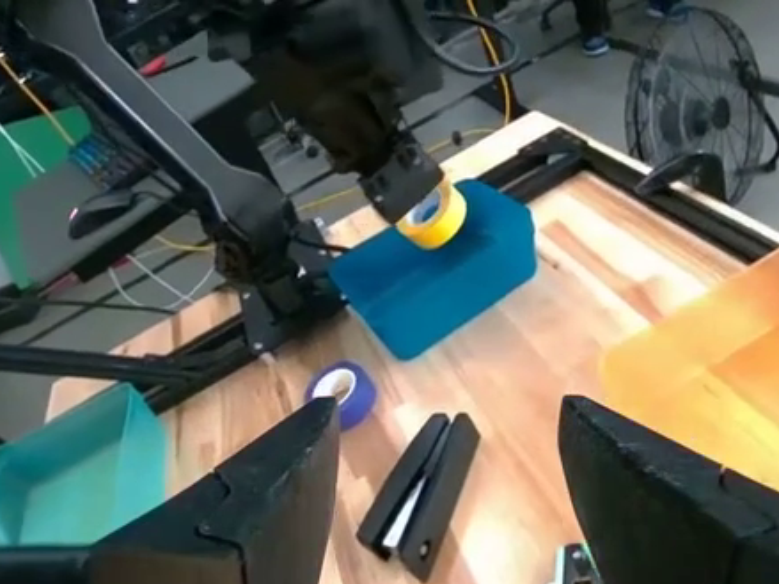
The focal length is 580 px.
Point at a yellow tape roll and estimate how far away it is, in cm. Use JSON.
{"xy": [430, 224], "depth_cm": 48.4}
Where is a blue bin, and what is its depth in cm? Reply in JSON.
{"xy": [417, 292], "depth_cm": 51.5}
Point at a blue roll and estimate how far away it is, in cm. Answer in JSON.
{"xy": [343, 382], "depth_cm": 53.9}
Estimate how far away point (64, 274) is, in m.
0.93
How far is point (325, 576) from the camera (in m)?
0.43
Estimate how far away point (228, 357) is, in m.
0.64
